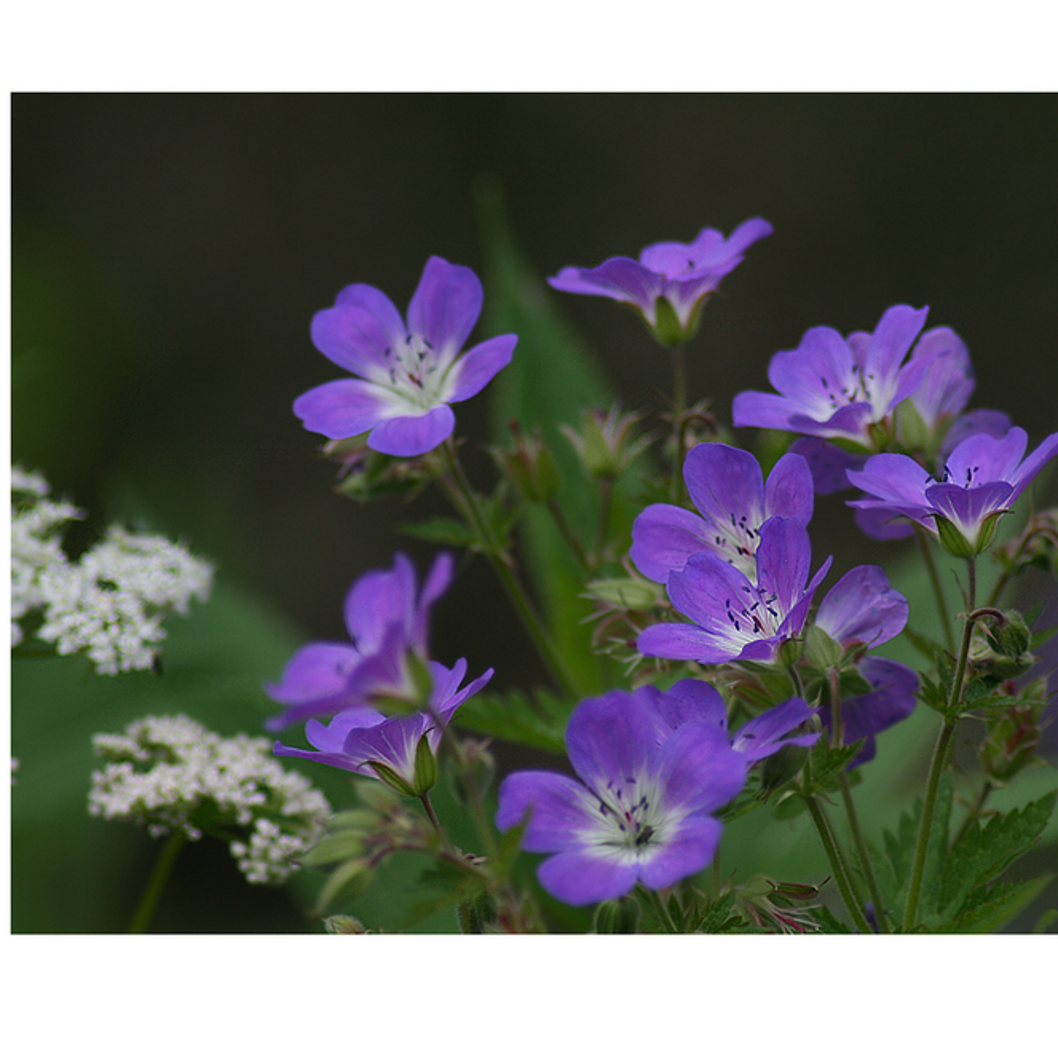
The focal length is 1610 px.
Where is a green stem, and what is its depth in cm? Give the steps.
Position in the image: (934, 782)
Endpoints: (905, 932), (969, 619)
Apparent span = √((969 - 905)² + (932 - 619)²) = 319 px
Actual span ≈ 4.1 cm
Distance from the camera = focal length · actual span / apparent span = 1610 · 4.1 / 319 = 20.7 cm
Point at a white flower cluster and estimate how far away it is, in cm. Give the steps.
Position in the image: (209, 792)
Endpoints: (94, 750), (321, 833)
Apparent span = √((321 - 94)² + (833 - 750)²) = 242 px
Actual span ≈ 3.6 cm
Distance from the camera = focal length · actual span / apparent span = 1610 · 3.6 / 242 = 24.0 cm
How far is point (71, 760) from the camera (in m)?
0.30
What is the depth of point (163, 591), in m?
0.26
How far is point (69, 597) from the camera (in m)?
0.25
